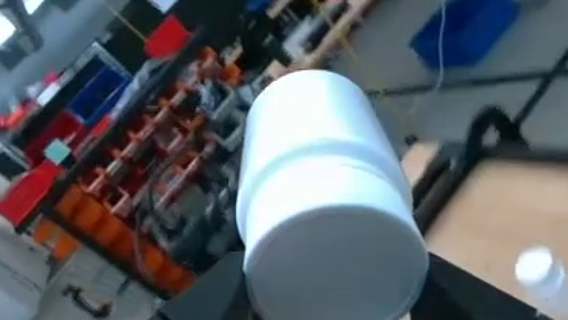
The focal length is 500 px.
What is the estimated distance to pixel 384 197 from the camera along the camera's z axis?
0.093 meters

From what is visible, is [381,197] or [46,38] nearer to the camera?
[381,197]

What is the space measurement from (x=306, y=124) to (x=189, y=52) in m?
2.368

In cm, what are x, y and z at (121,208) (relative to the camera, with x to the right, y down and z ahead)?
(-85.3, 25.3, 255.1)

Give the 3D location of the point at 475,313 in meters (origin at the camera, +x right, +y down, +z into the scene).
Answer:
(0.029, 0.023, 0.074)

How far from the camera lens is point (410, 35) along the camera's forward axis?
3.871 m

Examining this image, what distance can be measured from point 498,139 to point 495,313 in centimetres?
73.2

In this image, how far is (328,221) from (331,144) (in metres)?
0.023

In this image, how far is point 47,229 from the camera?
2.794 metres

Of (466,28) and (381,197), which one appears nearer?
(381,197)

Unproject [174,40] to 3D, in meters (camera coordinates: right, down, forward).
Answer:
(-0.536, -0.581, 2.426)

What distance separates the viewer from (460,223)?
0.692 m

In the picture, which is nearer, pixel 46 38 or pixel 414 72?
pixel 414 72

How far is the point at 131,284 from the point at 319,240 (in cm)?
300.5

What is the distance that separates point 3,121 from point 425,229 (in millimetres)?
4546

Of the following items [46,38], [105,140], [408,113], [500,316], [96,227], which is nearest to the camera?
[500,316]

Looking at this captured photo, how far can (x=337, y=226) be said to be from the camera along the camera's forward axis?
90 mm

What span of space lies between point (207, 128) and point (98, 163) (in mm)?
568

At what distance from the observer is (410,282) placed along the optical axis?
3.68 inches

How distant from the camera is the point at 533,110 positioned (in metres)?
2.240

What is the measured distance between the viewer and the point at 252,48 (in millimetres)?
2941

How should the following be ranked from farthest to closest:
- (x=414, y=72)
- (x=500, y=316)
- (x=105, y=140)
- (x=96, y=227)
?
(x=414, y=72) → (x=96, y=227) → (x=105, y=140) → (x=500, y=316)

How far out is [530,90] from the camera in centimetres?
234.4
